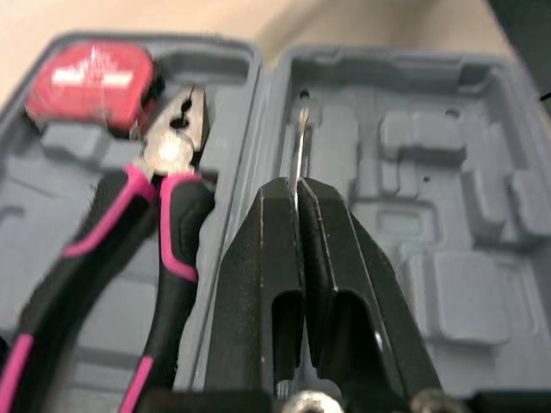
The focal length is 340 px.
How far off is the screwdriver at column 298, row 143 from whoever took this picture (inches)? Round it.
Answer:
6 inches.
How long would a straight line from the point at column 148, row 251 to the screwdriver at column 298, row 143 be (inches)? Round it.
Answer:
3 inches.
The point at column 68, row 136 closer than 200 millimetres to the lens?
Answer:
Yep.
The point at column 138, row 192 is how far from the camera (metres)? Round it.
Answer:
0.14 metres.
